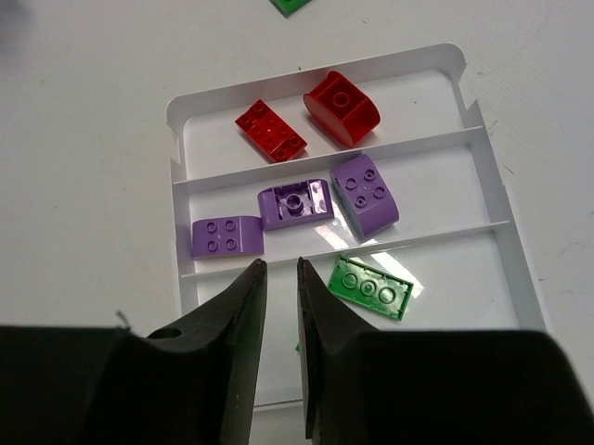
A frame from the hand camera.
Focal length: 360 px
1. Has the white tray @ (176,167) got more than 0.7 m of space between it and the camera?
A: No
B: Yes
A
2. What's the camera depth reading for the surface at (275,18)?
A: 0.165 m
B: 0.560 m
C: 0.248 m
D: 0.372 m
D
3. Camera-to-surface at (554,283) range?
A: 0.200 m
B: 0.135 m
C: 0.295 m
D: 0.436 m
C
